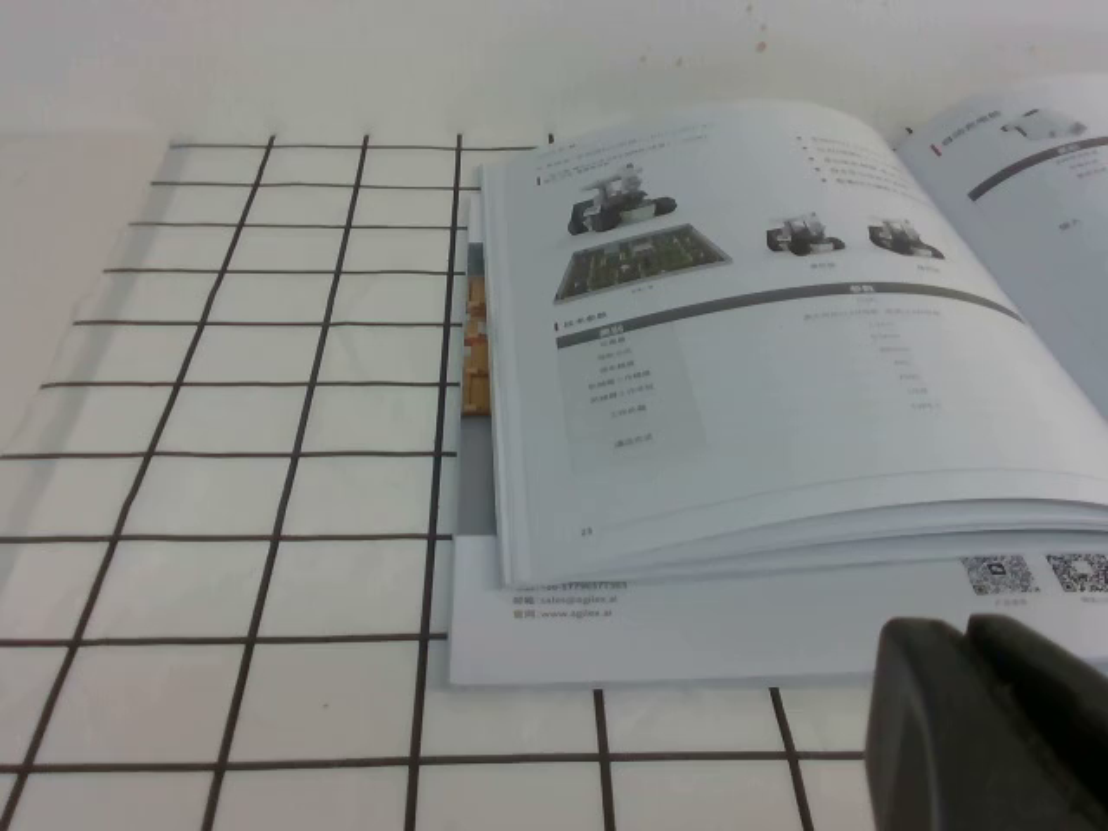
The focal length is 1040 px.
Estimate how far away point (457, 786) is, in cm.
28.0
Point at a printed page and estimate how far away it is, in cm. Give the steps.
Position in the image: (748, 336)
Endpoints: (494, 362), (1002, 293)
Apparent size = sqrt((1002 - 494)^2 + (362 - 293)^2) = 513 px
Real size ≈ 20.9 cm
Distance = focal length * real size / apparent size = 1040 * 20.9 / 513 = 42.4 cm
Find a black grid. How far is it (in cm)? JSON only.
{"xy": [606, 757], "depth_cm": 28.7}
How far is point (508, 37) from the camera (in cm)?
56.4
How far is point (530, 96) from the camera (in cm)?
58.6
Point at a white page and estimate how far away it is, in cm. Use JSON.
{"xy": [783, 627], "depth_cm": 32.1}
